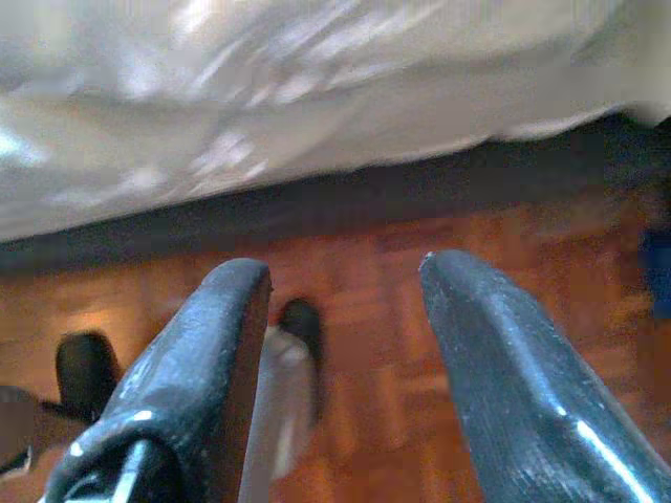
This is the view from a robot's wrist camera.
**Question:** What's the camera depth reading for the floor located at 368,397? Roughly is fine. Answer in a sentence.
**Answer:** The camera's distance to the floor located at 368,397 comes out to 28 inches.

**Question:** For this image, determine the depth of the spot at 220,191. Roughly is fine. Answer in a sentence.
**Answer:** Along the camera's viewing axis, the spot at 220,191 is 15 inches out.

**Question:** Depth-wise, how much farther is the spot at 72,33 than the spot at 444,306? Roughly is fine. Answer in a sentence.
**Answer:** Relative to the camera, the spot at 72,33 is deeper than the spot at 444,306 by 4 inches.

